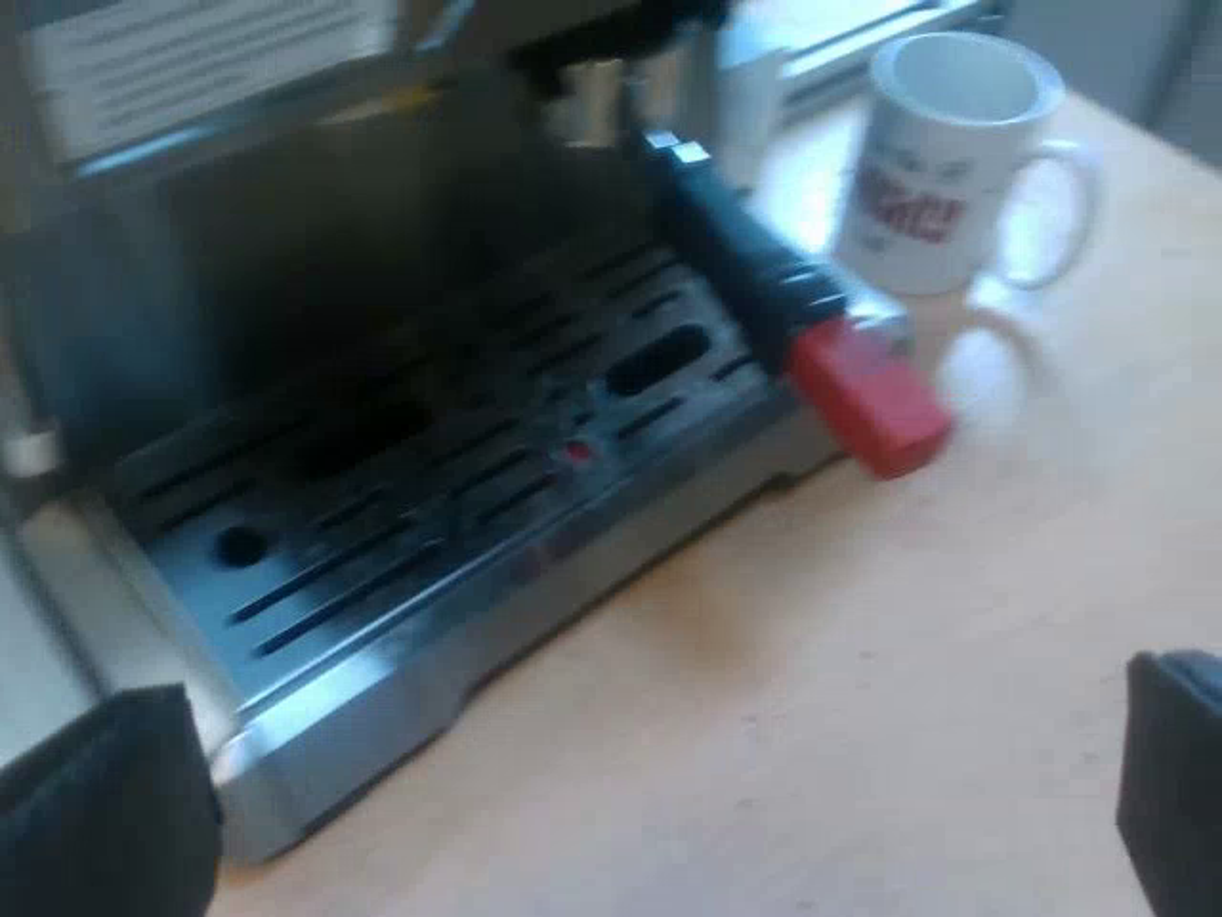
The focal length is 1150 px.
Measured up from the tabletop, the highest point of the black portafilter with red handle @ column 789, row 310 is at 156 mm.
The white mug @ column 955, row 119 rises 95 mm from the tabletop.
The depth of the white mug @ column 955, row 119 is 503 mm.
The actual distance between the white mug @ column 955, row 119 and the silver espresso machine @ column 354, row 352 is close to 275 mm.
